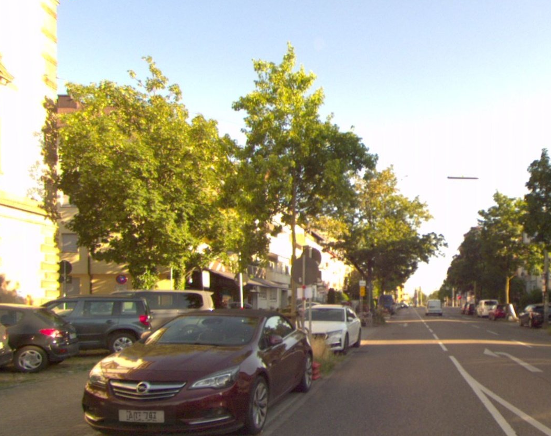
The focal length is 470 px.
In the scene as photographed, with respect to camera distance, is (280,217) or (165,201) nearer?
(280,217)

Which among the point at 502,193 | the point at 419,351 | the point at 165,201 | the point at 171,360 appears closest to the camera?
the point at 171,360

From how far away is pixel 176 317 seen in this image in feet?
54.3

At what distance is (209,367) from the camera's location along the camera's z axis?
5519mm

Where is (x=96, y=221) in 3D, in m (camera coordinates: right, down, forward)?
(-6.39, 0.33, 21.16)

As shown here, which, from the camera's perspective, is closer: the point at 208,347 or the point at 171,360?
the point at 171,360

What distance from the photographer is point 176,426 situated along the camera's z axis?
480cm

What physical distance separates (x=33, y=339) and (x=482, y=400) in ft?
30.1

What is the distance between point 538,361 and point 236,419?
9.51 m

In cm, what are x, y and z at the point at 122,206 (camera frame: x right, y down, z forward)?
(-515, -24, 2001)

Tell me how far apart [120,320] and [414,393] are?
342 inches

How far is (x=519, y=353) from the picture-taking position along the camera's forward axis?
499 inches

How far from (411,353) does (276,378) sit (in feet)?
29.0

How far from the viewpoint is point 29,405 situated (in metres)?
8.37

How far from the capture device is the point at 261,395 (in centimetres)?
577

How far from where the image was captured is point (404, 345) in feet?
53.1

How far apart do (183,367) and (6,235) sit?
14482 millimetres

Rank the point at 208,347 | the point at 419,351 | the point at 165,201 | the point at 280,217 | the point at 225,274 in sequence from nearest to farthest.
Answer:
the point at 208,347, the point at 280,217, the point at 419,351, the point at 165,201, the point at 225,274

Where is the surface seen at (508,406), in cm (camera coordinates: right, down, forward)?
(352, 281, 628)

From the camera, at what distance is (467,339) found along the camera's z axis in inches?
691

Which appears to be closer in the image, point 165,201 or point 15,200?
point 15,200

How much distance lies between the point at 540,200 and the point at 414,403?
15547mm

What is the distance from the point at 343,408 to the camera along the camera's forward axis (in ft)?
23.3
